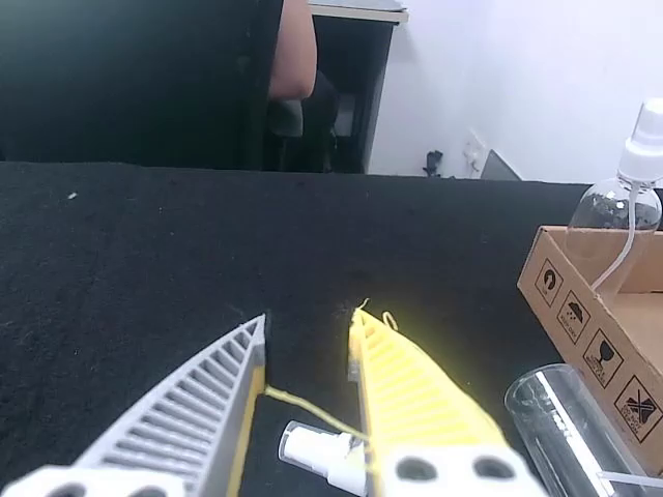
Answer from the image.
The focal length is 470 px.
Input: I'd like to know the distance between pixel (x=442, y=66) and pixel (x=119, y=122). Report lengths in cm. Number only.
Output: 116.0
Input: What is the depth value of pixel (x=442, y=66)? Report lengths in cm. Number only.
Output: 153.0
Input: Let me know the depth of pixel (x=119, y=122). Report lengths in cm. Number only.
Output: 67.9
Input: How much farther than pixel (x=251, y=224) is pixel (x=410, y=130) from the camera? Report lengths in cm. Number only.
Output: 119.5
